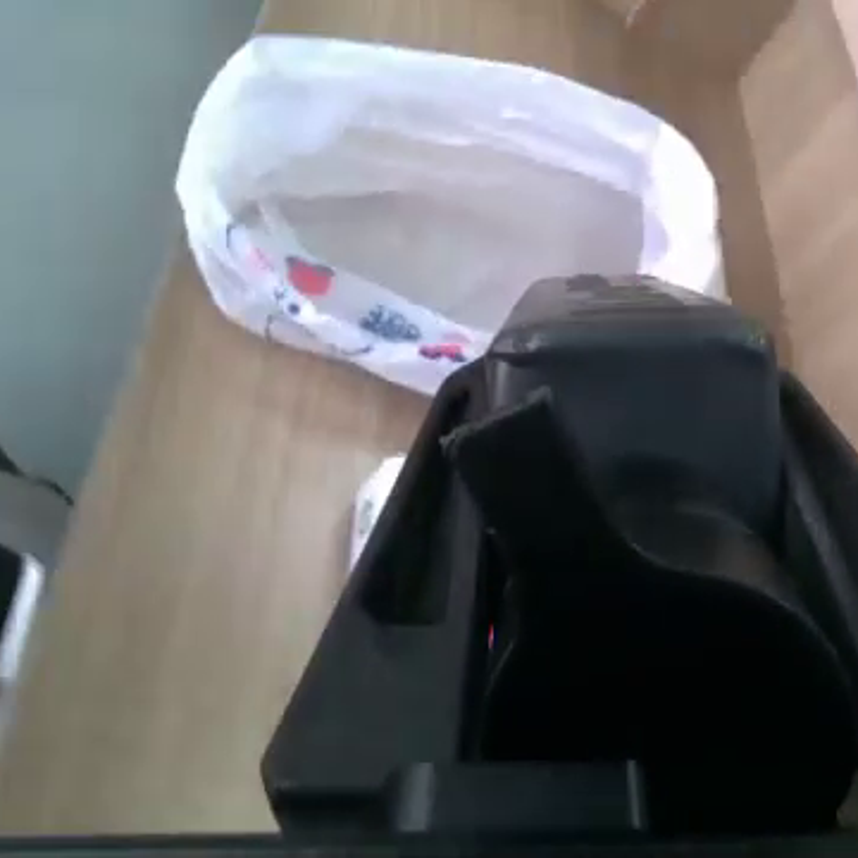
How long is it, the bag at column 403, row 179? Roughly is fine.
=> My estimate is 31 cm.
depth from camera for the bag at column 403, row 179
Roughly is fine.
=> Around 55 cm.
